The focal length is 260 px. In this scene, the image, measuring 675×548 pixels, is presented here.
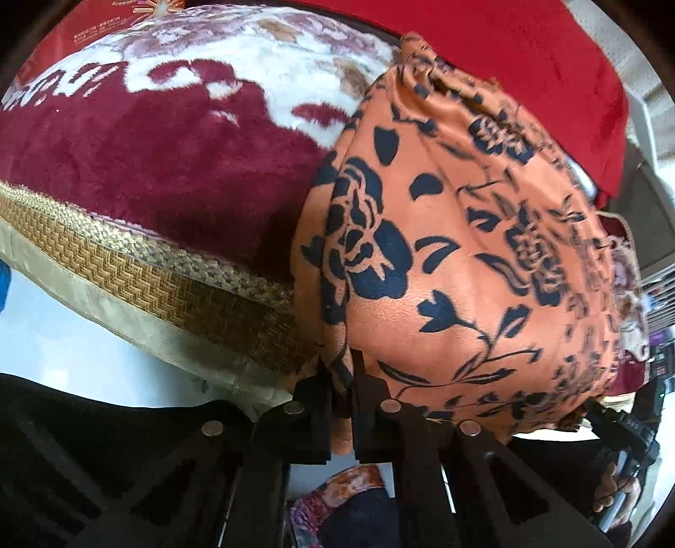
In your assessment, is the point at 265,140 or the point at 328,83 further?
the point at 328,83

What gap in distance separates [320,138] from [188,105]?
0.08 metres

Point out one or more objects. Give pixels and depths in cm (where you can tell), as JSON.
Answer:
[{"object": "maroon-and-white plush blanket", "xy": [160, 169], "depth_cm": 9.8}, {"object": "woven straw mat", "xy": [169, 287]}, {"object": "red cloth", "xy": [527, 63]}]

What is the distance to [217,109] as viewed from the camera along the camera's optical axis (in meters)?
0.11

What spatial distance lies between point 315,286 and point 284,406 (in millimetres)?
43

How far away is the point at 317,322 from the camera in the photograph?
9.4 centimetres

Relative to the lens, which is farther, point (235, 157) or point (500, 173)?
point (500, 173)

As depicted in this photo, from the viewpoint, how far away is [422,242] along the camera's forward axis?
0.11m

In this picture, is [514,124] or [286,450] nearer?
[286,450]

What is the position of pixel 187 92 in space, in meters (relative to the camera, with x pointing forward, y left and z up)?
(0.099, 0.087, 0.116)

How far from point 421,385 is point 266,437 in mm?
82

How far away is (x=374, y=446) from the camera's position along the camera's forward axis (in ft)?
0.20

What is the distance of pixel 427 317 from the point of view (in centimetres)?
10.5

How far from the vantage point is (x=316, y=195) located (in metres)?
0.10

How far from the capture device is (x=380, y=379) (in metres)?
0.09

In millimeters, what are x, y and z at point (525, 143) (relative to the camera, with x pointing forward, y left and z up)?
(158, -168, 131)

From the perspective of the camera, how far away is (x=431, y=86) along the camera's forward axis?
14.7 centimetres

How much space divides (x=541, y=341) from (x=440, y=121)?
165mm
